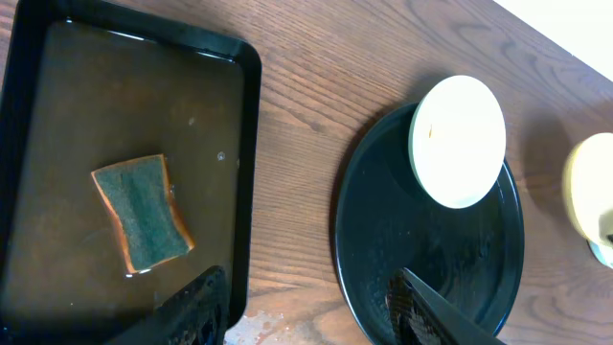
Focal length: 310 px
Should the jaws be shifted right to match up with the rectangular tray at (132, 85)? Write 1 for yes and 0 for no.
0
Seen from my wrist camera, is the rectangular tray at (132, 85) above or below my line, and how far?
Up: 1.9 centimetres.
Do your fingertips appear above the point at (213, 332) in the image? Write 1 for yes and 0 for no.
1.
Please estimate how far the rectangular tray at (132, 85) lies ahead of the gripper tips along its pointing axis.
About 22.2 centimetres.
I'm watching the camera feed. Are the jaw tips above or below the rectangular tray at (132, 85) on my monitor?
Below.
